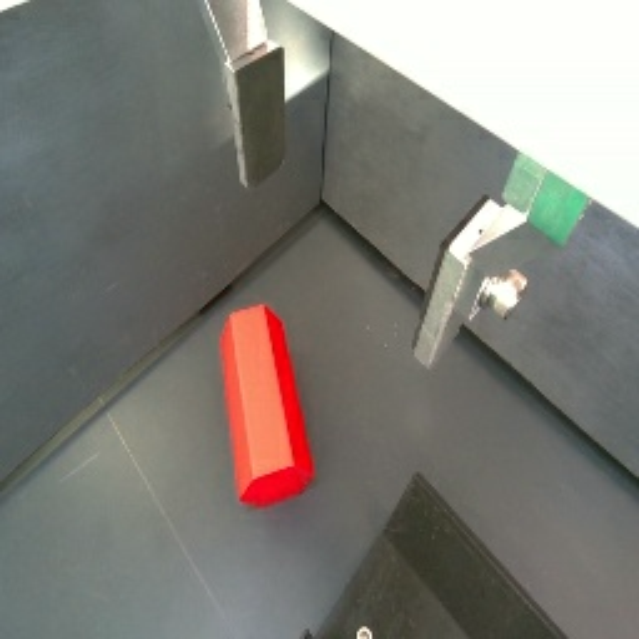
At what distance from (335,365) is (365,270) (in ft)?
0.280

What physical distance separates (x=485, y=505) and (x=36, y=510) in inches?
12.57

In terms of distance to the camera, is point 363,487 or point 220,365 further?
point 220,365

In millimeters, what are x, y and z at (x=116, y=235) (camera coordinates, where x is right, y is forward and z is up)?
(-156, 309, 51)

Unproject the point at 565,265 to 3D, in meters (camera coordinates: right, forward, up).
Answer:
(0.193, 0.296, 0.032)

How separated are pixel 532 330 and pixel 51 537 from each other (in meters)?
0.372

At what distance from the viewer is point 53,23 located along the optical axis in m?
0.283

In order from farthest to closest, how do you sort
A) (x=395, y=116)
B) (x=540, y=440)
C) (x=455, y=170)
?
(x=395, y=116), (x=455, y=170), (x=540, y=440)

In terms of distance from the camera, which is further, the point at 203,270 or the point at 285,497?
the point at 203,270

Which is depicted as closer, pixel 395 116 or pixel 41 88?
pixel 41 88

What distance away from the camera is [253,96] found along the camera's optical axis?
0.131 meters

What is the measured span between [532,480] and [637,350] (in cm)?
10.0

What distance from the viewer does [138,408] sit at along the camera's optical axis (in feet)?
1.020

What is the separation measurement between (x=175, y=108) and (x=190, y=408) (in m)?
0.188

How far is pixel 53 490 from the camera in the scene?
0.282 metres

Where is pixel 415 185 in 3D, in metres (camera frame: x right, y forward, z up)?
(0.094, 0.355, 0.093)

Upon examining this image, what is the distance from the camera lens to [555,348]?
299 mm

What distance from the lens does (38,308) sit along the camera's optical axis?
285 mm

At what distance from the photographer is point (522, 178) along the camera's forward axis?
0.091 metres

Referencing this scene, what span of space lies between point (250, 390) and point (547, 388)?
227mm

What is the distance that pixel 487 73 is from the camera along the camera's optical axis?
71mm

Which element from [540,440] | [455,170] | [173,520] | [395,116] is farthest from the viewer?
[395,116]

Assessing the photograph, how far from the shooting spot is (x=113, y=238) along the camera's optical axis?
0.308 m
